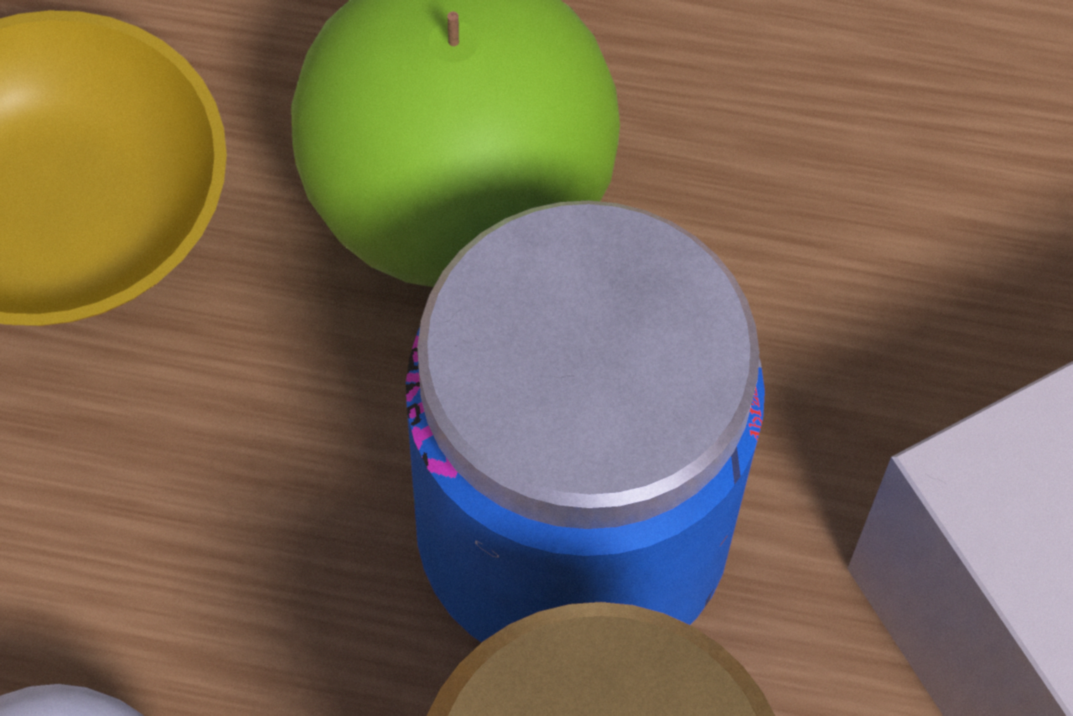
Tell me the distance between the camera and the jar @ 581,417.
That's 45.3 centimetres.

Camera distance of pixel 585,194?
Somewhere near 54.0 centimetres.

What distance is there between the jar @ 581,417 and pixel 695,259?
About 4.2 centimetres apart.

Need the farther of pixel 204,237 and pixel 695,259 from the camera.
Pixel 204,237 lies farther out.

